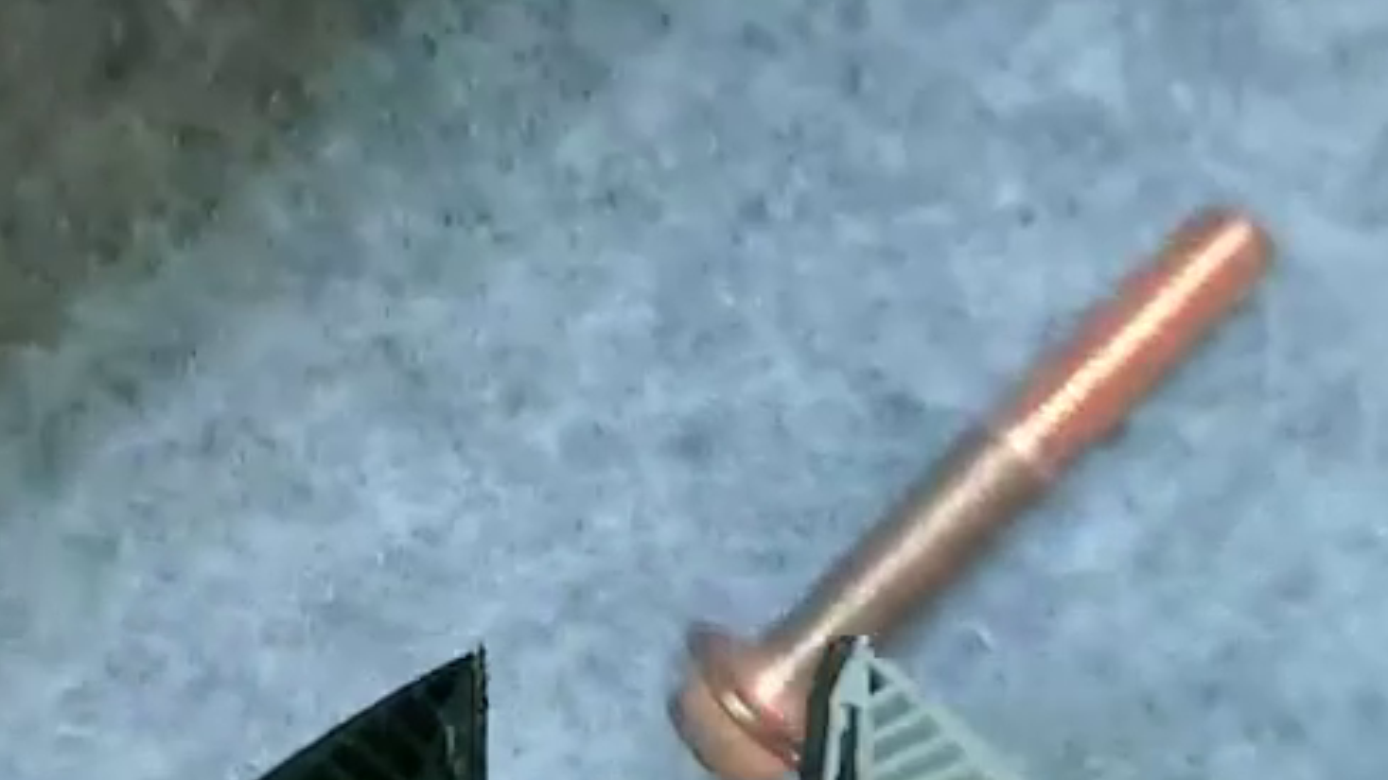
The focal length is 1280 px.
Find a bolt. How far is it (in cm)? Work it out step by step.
Location: (969, 486)
Edge pixels: (693, 752), (1217, 208)
Size in the image = √((1217 − 693)² + (752 − 208)²) = 755 px
Real size ≈ 7.7 cm
Depth = focal length × real size / size in the image = 1280 × 7.7 / 755 = 13.1 cm
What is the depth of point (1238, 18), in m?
0.117
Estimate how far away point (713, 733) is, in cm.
14.2
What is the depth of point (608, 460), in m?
0.135
